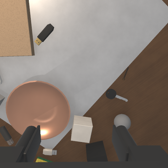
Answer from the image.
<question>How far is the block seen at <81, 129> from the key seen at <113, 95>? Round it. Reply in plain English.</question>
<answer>Taking depth into account, the block seen at <81, 129> and the key seen at <113, 95> are 11 centimeters apart.</answer>
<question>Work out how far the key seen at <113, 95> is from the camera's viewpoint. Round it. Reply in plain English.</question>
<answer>From the viewpoint of this photo, the key seen at <113, 95> is 34 centimeters away.</answer>
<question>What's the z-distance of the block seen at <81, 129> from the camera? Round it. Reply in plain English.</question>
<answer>Along the camera's viewing axis, the block seen at <81, 129> is 31 centimeters out.</answer>
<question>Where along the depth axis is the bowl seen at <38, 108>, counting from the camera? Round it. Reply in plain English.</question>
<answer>The bowl seen at <38, 108> appears at a camera distance of 34 centimeters.</answer>
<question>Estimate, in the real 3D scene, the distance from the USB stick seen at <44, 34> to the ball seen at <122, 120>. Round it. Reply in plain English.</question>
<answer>The straight-line distance between the USB stick seen at <44, 34> and the ball seen at <122, 120> is 26 centimeters.</answer>
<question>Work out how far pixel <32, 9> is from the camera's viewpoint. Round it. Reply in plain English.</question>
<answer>From the viewpoint of this photo, pixel <32, 9> is 29 centimeters away.</answer>
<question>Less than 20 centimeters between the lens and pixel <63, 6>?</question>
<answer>no</answer>
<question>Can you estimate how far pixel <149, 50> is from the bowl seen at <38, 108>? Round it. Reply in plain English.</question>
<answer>Straight-line distance, the bowl seen at <38, 108> to pixel <149, 50>: 30 centimeters.</answer>
